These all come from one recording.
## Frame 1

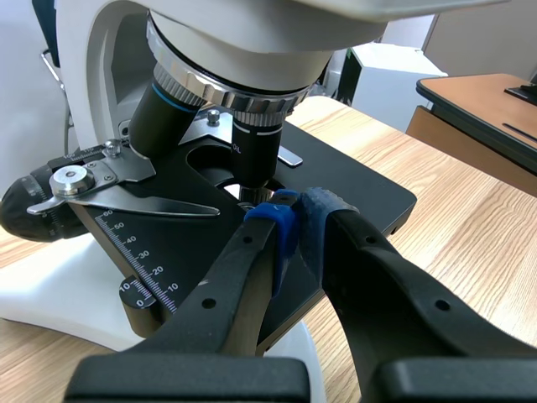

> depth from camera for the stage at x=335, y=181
about 18.3 cm
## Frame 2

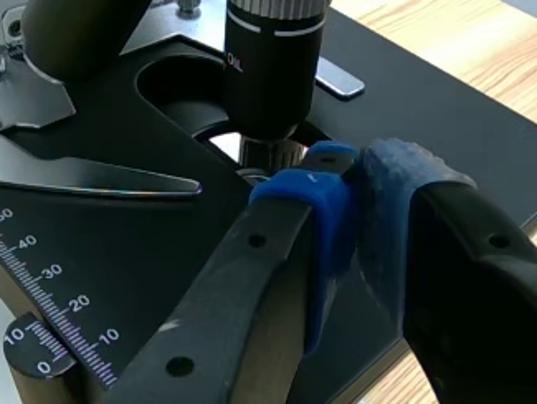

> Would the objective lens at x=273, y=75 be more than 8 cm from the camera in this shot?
yes
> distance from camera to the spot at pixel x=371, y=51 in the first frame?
about 170.5 cm
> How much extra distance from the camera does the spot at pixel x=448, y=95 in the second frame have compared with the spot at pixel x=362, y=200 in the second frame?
about 6.5 cm
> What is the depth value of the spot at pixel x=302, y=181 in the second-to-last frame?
about 18.0 cm
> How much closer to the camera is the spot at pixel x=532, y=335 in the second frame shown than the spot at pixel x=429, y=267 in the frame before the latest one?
31.5 cm
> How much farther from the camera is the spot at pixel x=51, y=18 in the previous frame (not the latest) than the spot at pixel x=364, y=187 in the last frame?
81.3 cm
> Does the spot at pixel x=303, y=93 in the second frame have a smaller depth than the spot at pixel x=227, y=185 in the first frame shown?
yes
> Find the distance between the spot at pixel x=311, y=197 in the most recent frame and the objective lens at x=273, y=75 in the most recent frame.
about 5.0 cm
